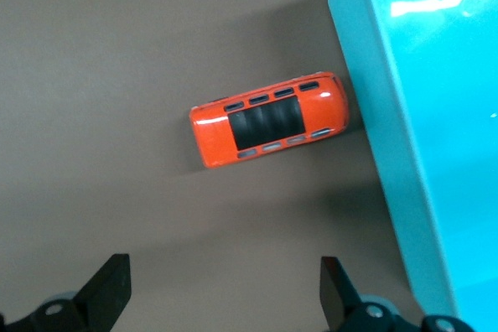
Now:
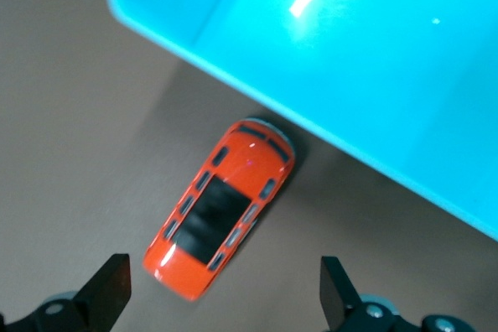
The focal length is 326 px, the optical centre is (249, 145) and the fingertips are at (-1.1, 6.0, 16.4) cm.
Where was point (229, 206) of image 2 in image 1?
[289, 124]
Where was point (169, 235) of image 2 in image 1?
[229, 110]
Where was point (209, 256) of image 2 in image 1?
[245, 145]
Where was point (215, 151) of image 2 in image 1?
[306, 80]
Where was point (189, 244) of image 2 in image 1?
[239, 127]
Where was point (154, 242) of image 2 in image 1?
[210, 105]
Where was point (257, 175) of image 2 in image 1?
[322, 118]
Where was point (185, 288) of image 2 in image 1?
[209, 152]
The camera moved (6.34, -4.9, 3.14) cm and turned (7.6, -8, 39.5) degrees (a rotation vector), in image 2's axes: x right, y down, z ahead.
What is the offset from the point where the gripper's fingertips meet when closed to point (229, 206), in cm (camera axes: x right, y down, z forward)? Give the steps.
Match in image 1: (289, 124)
Lens distortion: small
With the camera's turn undone = (289, 124) rotated by (-7.6, 8, -39.5) degrees = (324, 128)
Parallax in x = 324 − 229 = 95 px
Pixels from centre = 324 − 249 = 75 px
Depth = (focal length × move right − pixels from centre × move ahead) / parallax = (326 × 6.34 − 75 × 3.14) / 95 = (2066.84 − 235.5) / 95 = 1831.34 / 95 = 19.3 cm
Right of the camera = (x − centre x) × depth / focal length = (229 − 249) × 19.3 / 326 = -1.2 cm
Down from the camera = (y − centre y) × depth / focal length = (206 − 145) × 19.3 / 326 = 3.6 cm
From the fingertips = (right, down, depth) − fingertips = (-1.2, 3.6, 19.3) − (-1.1, 6.0, 16.4) = (-0.1, -2.4, 2.9) cm
Between the fingers? no
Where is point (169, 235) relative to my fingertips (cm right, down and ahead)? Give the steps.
Match in image 1: (229, 110)
Lens distortion: small
With the camera's turn undone = (229, 110) rotated by (-7.6, 8, -39.5) degrees = (268, 156)
Parallax in x = 268 − 169 = 99 px
Pixels from centre = 268 − 249 = 19 px
Depth = (focal length × move right − pixels from centre × move ahead) / parallax = (326 × 6.34 − 19 × 3.14) / 99 = (2066.84 − 59.66) / 99 = 2007.18 / 99 = 20.3 cm
Right of the camera = (x − centre x) × depth / focal length = (169 − 249) × 20.3 / 326 = -5.0 cm
Down from the camera = (y − centre y) × depth / focal length = (235 − 145) × 20.3 / 326 = 5.6 cm
From the fingertips = (right, down, depth) − fingertips = (-5.0, 5.6, 20.3) − (-1.1, 6.0, 16.4) = (-3.9, -0.4, 3.9) cm
Between the fingers? no
